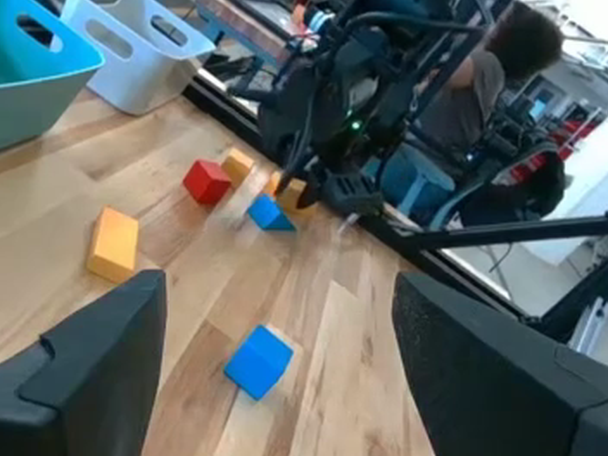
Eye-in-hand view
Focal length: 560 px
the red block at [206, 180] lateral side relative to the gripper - left
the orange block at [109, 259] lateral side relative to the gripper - left
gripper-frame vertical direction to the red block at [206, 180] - down
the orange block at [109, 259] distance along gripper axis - 234 millimetres
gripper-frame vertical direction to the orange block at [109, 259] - down
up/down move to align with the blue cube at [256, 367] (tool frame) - down: 166 millimetres
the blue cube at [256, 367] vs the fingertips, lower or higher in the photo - lower
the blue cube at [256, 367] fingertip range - 264 millimetres
